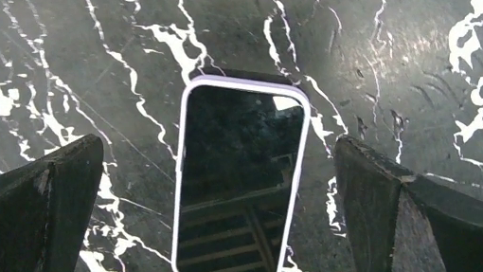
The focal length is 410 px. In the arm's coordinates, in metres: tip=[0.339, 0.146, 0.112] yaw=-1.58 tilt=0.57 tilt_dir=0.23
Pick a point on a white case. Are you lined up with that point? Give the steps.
White case: at (227, 82)
Going straight down, the gripper lands at: (246, 77)
Offset right in the picture ~ -0.010 m
Offset up in the picture ~ -0.003 m
Picture right, in the arm's axes = (cos(yaw), sin(yaw)) = (cos(-1.58), sin(-1.58)) = (-0.009, -1.000)
Picture up, in the arm's axes = (-sin(yaw), cos(yaw)) = (1.000, -0.009)
Move = offset right * picture right + offset up * picture up = -0.010 * (-0.009, -1.000) + (-0.003) * (1.000, -0.009) = (-0.003, 0.010) m
Goal = tip + move = (0.339, 0.146) + (-0.003, 0.010) = (0.336, 0.156) m
Distance to move = sqrt((-0.003)**2 + 0.010**2) = 0.010 m
Lined up (within 0.02 m)? 0.010 < 0.02, so yes
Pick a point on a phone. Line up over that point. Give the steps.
Phone: at (244, 118)
Going straight down, the gripper lands at: (246, 77)
Offset right in the picture ~ 0.000 m
Offset up in the picture ~ -0.024 m
Picture right, in the arm's axes = (cos(yaw), sin(yaw)) = (cos(-1.58), sin(-1.58)) = (-0.009, -1.000)
Picture up, in the arm's axes = (-sin(yaw), cos(yaw)) = (1.000, -0.009)
Move = offset right * picture right + offset up * picture up = 0.000 * (-0.009, -1.000) + (-0.024) * (1.000, -0.009) = (-0.024, 0.000) m
Goal = tip + move = (0.339, 0.146) + (-0.024, 0.000) = (0.315, 0.146) m
Distance to move = sqrt((-0.024)**2 + 0.000**2) = 0.024 m
Lined up already (within 0.02 m)? 0.024 >= 0.02, so no
